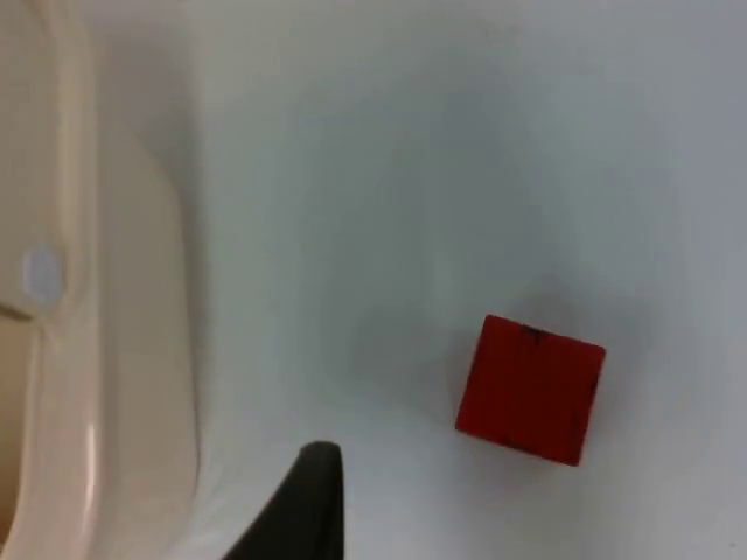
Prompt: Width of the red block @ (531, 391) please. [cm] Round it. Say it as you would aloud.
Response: Five centimetres

